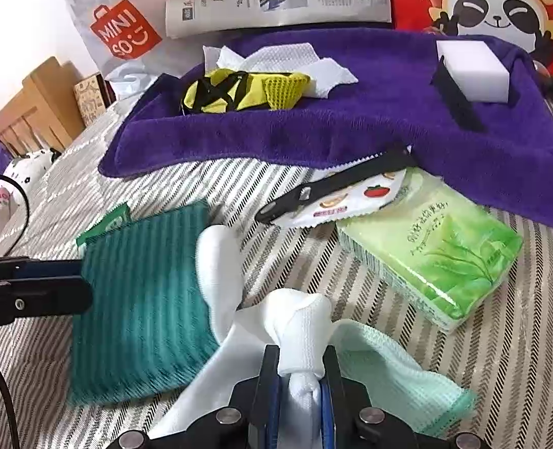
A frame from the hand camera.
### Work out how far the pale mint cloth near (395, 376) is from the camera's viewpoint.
3.8in.

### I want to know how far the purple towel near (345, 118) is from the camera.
6.7in.

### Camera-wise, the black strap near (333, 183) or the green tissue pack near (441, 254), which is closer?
The green tissue pack.

